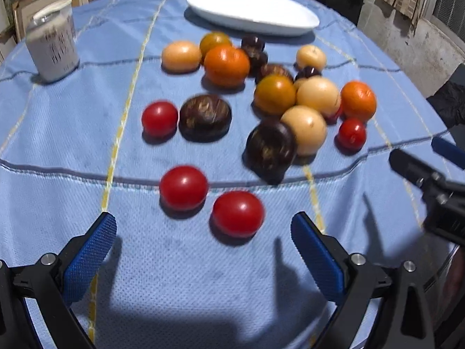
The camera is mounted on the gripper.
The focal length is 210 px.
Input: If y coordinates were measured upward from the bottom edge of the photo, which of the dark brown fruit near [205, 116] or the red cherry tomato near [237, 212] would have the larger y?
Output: the dark brown fruit
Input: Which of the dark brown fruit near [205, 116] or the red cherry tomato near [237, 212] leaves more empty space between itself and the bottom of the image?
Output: the dark brown fruit
